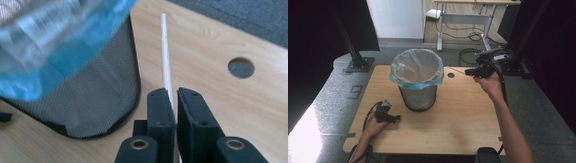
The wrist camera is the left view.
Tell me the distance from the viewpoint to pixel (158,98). 10.8 cm
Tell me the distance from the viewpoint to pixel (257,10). 137.4 cm
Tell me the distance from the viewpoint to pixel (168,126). 7.9 cm
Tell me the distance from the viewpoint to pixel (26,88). 18.1 cm
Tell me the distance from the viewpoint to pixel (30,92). 18.1 cm
